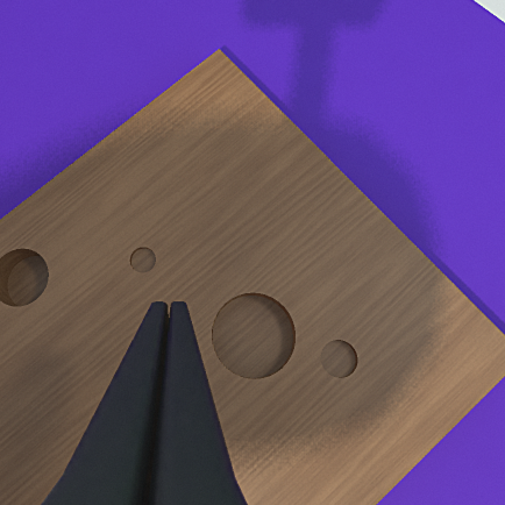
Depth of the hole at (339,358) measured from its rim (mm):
4 mm
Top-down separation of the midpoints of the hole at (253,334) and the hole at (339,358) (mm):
33 mm
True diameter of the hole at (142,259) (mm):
10 mm
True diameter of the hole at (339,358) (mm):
14 mm
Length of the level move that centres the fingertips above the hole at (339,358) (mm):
56 mm
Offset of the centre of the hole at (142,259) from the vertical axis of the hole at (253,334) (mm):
53 mm
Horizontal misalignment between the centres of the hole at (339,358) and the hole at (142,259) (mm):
85 mm
